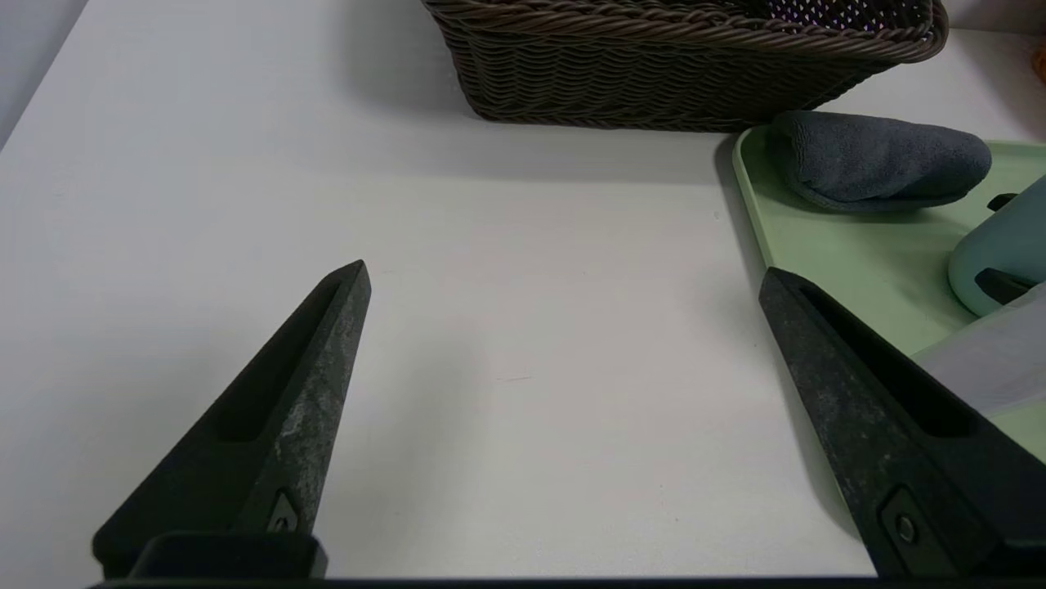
(1) Which side edge, right or left, would the light green plastic tray at pixel 869,256 leave the frame through if it took the shortest horizontal path out?
A: left
B: right
Solution: B: right
(2) Would the grey cloth at pixel 862,164 have to move rightward in the picture to reach its centre?
A: yes
B: no
Solution: B: no
